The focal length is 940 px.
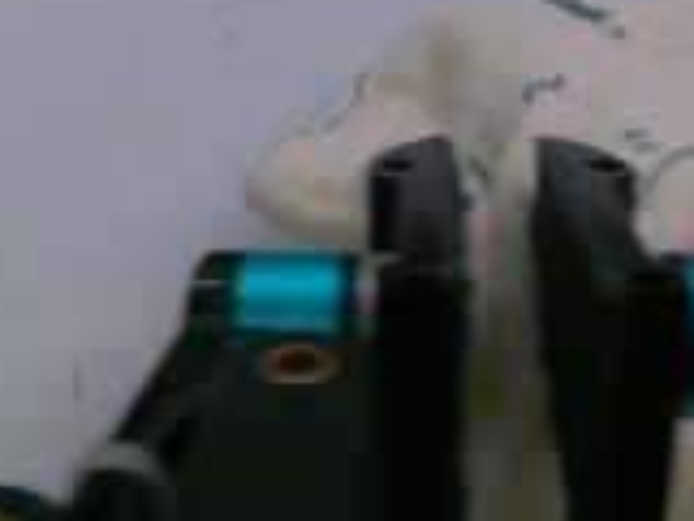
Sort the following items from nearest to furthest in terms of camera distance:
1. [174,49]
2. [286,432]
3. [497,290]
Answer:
[286,432]
[497,290]
[174,49]

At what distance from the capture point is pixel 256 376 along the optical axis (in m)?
0.065

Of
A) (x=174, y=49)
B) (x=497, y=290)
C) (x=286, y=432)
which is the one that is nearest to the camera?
(x=286, y=432)

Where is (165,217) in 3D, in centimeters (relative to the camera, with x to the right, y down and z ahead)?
(-2.9, -0.7, 15.4)

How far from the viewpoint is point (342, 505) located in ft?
0.177

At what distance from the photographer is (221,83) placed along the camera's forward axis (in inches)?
6.67

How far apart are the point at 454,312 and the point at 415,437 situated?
0.011 m

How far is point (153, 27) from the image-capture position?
0.177 meters

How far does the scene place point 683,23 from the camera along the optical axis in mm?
172

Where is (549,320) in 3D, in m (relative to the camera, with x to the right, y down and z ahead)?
(0.020, 0.006, 0.094)

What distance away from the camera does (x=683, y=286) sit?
7.5 centimetres

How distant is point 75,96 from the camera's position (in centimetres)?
16.8

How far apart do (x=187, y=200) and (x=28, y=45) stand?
0.049 metres

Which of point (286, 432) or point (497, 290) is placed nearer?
point (286, 432)

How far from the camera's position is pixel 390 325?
0.075 meters

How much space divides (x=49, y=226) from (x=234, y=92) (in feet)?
0.130

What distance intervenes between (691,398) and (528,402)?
2.3cm

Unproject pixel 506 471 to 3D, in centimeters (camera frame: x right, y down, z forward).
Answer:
(1.6, 2.1, 9.6)

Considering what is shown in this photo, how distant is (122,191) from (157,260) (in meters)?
0.015

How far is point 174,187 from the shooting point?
0.157 m

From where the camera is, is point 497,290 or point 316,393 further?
point 497,290

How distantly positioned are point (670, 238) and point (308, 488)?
90mm
